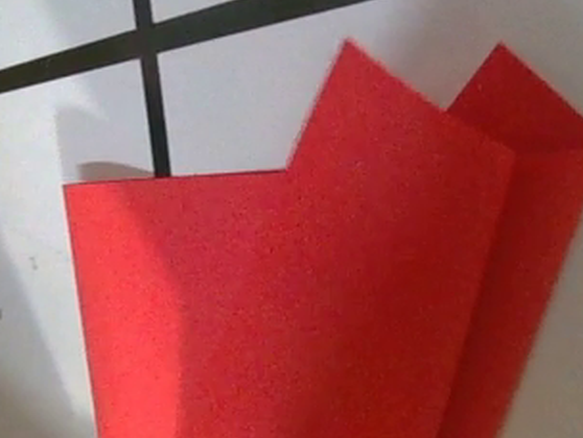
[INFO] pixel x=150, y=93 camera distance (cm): 10.6
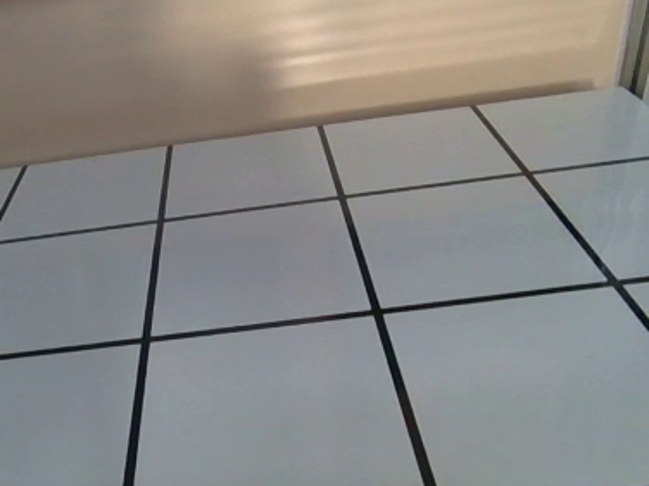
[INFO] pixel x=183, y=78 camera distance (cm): 46.8
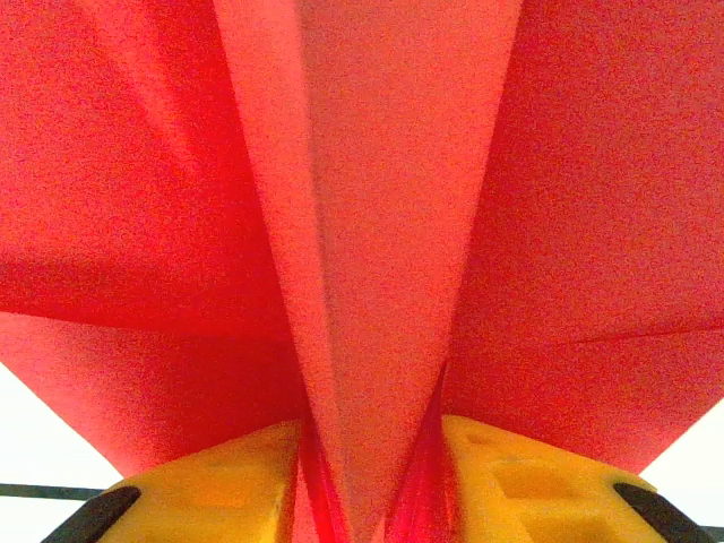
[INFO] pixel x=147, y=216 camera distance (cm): 6.3
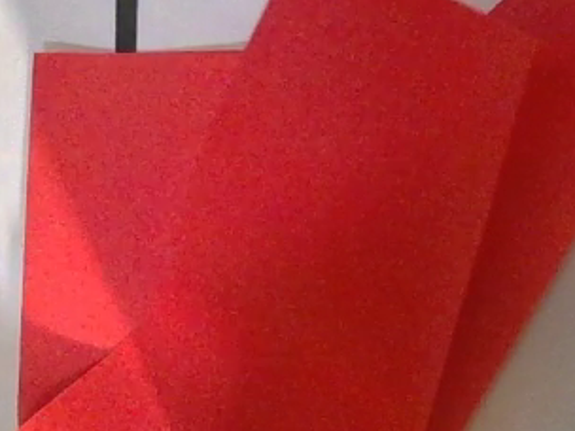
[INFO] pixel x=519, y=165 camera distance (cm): 7.1
